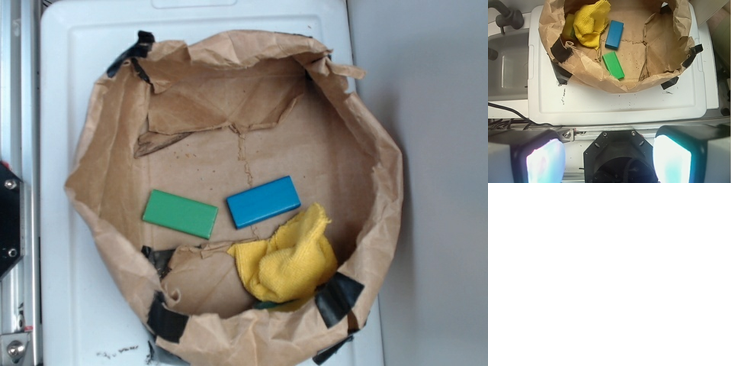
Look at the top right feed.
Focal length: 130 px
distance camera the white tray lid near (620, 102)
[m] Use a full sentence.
The distance from the camera to the white tray lid near (620, 102) is 0.280 metres.
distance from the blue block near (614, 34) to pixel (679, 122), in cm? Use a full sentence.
From the blue block near (614, 34) to pixel (679, 122) it is 24.1 centimetres.
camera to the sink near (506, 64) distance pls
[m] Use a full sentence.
Seen from the camera, the sink near (506, 64) lies at a depth of 0.350 metres.
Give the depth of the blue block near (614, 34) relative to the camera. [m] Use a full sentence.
From where the picture was taken, the blue block near (614, 34) is about 0.272 metres away.
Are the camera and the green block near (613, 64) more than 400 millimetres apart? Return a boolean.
False
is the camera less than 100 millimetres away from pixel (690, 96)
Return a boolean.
False
